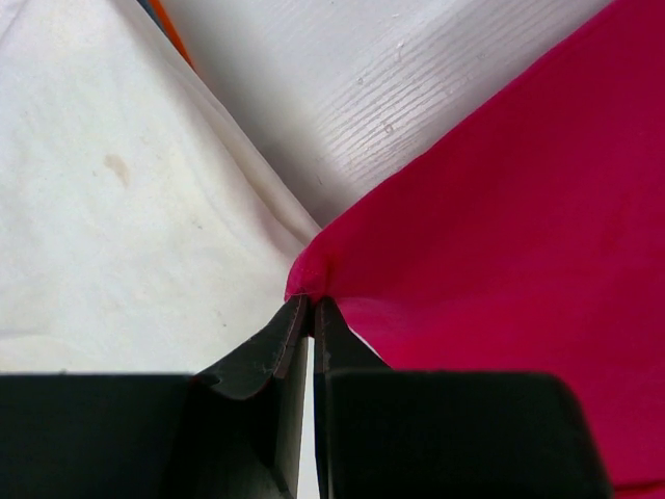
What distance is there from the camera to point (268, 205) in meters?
0.204

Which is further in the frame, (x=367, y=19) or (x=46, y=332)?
(x=46, y=332)

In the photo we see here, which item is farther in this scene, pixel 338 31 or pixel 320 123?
pixel 320 123

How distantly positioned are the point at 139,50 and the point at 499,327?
0.747 ft

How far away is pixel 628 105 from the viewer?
17.9 centimetres

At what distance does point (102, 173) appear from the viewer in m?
0.197

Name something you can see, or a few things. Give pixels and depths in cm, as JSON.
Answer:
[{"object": "white shirt", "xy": [125, 207], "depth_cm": 20.2}]

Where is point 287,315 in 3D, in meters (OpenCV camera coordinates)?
(-0.012, 0.017, 0.118)

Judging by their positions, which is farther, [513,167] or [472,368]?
[472,368]

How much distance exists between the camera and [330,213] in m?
0.249

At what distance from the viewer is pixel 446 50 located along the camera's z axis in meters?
0.198

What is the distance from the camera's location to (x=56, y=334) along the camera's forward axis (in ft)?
0.814

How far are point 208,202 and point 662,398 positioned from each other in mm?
268

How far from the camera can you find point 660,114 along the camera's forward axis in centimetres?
17.8

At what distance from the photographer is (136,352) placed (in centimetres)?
23.5

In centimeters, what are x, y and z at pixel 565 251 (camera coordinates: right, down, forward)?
(12.3, -0.3, 20.8)

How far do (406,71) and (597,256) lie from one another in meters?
0.136

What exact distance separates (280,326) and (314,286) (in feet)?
0.145
